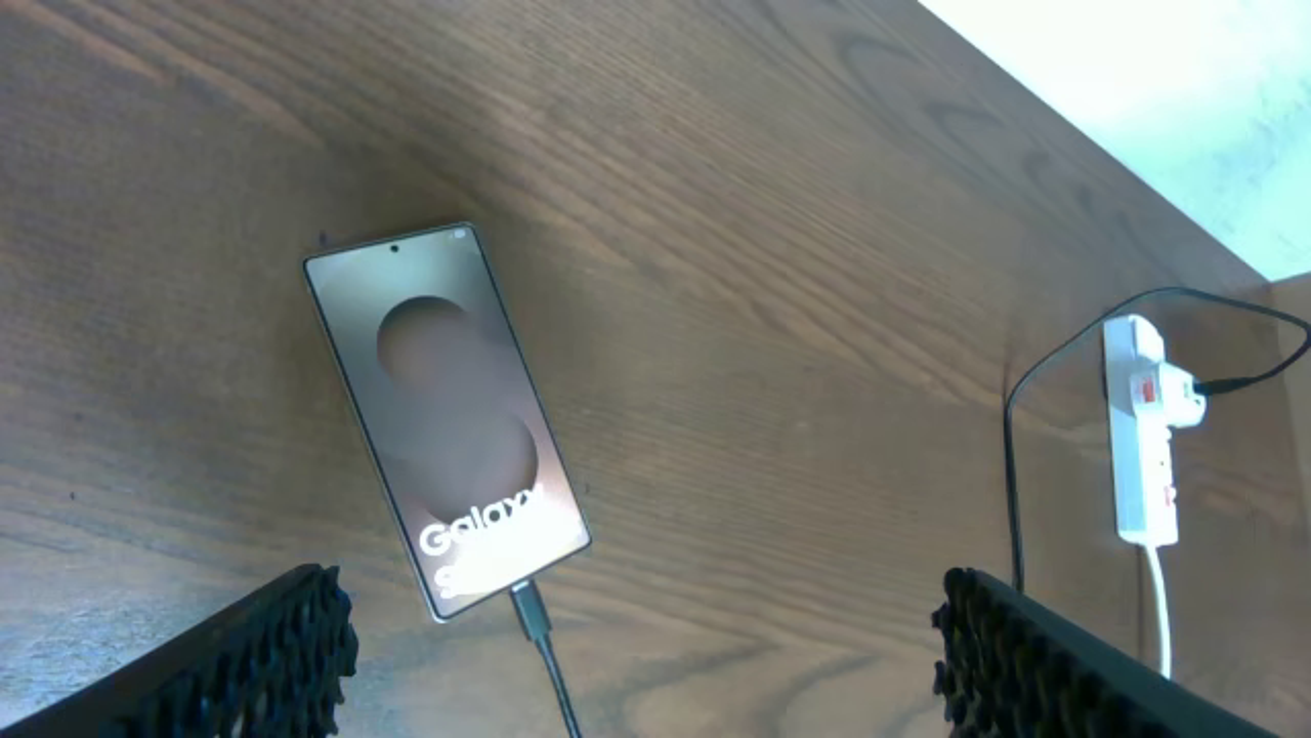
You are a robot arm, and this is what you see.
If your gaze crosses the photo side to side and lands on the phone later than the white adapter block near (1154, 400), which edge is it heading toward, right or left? left
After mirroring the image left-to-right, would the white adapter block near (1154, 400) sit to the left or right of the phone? left
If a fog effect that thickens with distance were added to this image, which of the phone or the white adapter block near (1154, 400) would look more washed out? the white adapter block
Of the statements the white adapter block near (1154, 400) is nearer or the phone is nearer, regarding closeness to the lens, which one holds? the phone is nearer
